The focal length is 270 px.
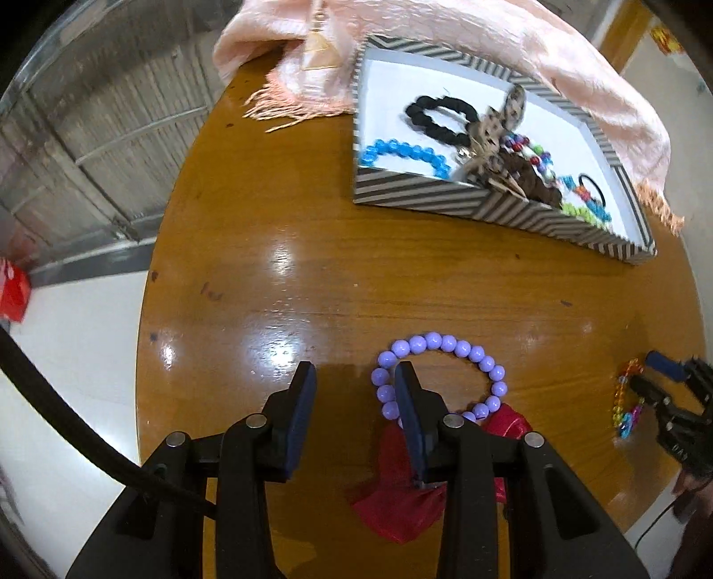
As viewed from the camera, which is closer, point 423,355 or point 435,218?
point 423,355

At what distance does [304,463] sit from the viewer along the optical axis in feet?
0.404

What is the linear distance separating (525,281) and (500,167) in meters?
0.082

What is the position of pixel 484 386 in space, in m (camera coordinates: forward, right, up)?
(0.141, 0.073, -0.051)

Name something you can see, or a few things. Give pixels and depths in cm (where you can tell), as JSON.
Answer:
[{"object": "purple bead bracelet", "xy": [446, 370]}, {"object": "round table", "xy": [401, 276], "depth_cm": 15.8}]

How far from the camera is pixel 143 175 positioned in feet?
2.179

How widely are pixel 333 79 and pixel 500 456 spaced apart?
27.6cm

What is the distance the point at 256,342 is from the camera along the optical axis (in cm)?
14.0

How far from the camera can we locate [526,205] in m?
0.142

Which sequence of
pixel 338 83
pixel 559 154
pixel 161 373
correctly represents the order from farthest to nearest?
pixel 559 154 > pixel 338 83 > pixel 161 373

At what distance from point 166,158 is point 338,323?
903 millimetres

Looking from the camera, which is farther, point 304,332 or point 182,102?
point 182,102

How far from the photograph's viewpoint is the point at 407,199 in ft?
0.515

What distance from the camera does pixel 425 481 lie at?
64mm

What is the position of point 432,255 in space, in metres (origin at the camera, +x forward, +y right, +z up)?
(0.163, 0.046, 0.027)

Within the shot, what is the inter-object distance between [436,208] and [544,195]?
9.3cm

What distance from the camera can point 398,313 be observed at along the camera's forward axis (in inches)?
5.94

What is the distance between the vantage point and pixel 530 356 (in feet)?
0.488
